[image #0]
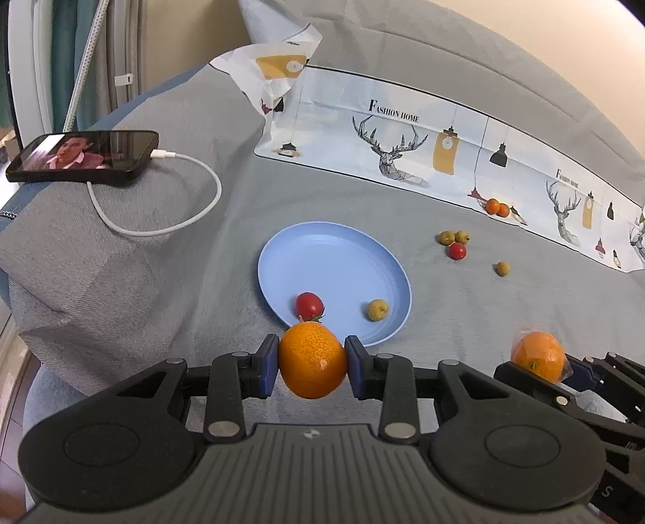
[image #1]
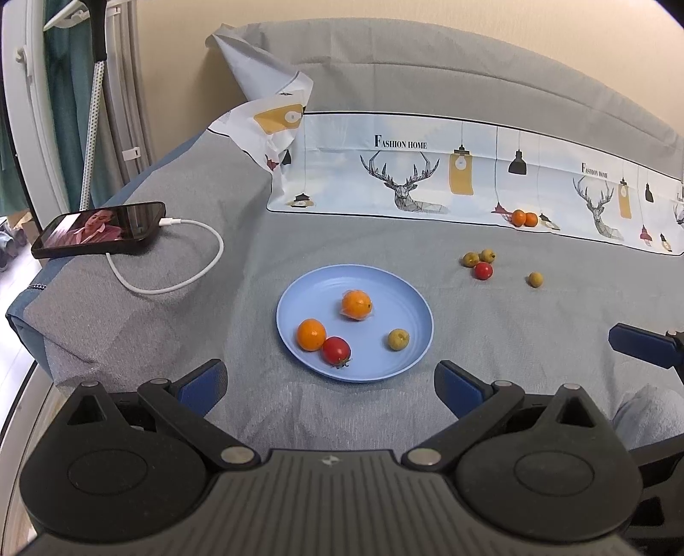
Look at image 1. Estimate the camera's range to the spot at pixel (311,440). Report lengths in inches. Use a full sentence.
Along the camera's viewing axis, the spot at pixel (311,440) is 11.3 inches out.

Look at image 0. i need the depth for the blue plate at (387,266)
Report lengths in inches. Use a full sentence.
In camera coordinates, the blue plate at (387,266) has a depth of 16.1 inches.

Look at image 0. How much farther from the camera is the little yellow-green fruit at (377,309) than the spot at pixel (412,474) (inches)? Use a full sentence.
The distance from the camera to the little yellow-green fruit at (377,309) minus the distance to the spot at pixel (412,474) comes out to 11.9 inches.

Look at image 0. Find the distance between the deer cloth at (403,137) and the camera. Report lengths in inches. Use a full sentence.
The deer cloth at (403,137) is at a depth of 25.8 inches.

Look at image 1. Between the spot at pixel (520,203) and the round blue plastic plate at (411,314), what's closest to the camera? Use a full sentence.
Measured from the camera, the closer of the spot at pixel (520,203) and the round blue plastic plate at (411,314) is the round blue plastic plate at (411,314).

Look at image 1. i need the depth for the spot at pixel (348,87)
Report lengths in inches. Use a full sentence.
Measured from the camera, the spot at pixel (348,87) is 24.4 inches away.

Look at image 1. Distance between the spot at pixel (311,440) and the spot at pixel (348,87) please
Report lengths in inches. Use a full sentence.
In the real scene, the spot at pixel (311,440) and the spot at pixel (348,87) are separated by 27.0 inches, point to point.

